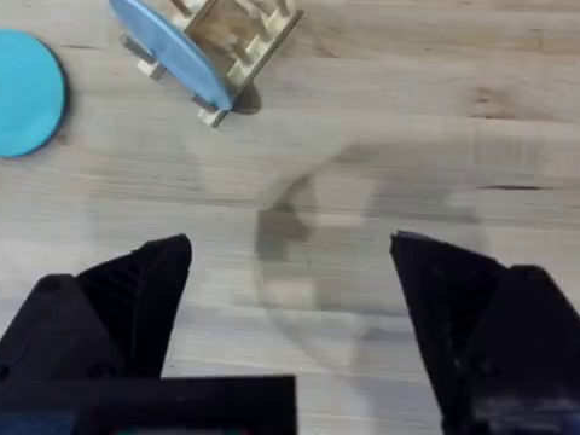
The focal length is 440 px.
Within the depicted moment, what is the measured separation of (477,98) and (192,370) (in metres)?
0.354

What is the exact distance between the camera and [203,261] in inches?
15.92

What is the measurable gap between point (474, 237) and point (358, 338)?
0.136 metres

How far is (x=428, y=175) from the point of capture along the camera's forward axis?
0.387 meters

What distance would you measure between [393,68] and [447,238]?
157 mm

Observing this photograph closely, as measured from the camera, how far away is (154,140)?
1.311ft

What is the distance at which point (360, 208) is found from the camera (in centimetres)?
39.2

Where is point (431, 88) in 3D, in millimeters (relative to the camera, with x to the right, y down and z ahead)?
(123, -112, 382)

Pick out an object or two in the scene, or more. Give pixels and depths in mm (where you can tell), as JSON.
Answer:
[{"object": "light blue plate", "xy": [173, 51]}, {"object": "rack", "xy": [241, 35], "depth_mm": 388}, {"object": "turquoise plate", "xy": [5, 93], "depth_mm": 400}]

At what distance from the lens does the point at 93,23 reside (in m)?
0.396

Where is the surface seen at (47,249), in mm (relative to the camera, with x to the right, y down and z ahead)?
(-227, 30, 413)

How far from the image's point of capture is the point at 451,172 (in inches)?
15.18

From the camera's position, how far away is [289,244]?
39.8 cm

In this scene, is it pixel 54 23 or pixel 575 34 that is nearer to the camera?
pixel 575 34

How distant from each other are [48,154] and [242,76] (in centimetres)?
19.5

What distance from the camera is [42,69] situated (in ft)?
1.294
